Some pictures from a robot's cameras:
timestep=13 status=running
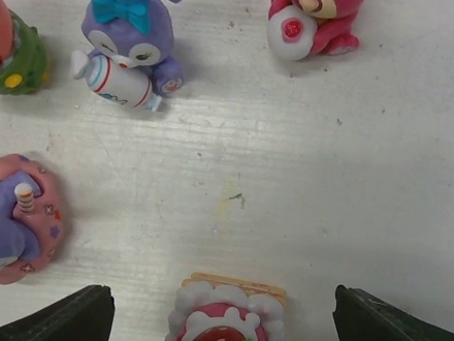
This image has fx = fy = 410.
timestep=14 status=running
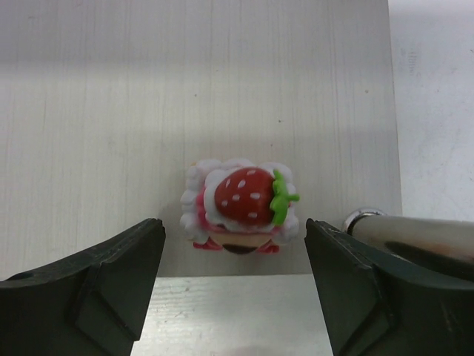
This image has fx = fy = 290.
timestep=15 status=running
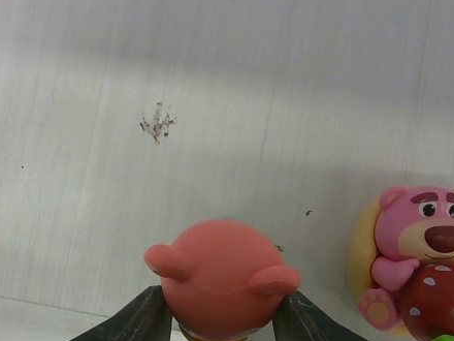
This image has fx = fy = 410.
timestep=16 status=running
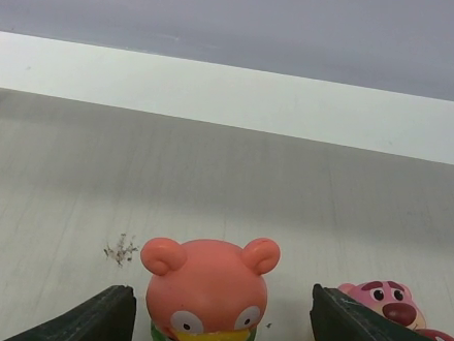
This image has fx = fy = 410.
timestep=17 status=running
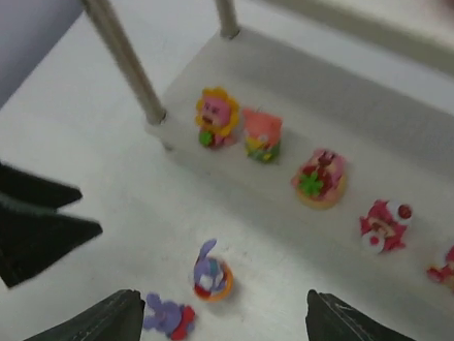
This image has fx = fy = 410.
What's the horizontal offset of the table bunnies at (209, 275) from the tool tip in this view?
left: 1.3 cm
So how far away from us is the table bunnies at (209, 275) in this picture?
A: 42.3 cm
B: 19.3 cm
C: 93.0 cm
A
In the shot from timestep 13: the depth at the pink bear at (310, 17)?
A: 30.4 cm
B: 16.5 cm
B
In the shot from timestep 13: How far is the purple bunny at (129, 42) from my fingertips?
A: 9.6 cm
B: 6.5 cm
A
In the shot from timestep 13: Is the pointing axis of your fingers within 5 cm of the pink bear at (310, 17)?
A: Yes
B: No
B
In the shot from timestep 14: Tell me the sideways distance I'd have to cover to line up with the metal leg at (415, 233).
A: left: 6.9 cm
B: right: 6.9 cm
B
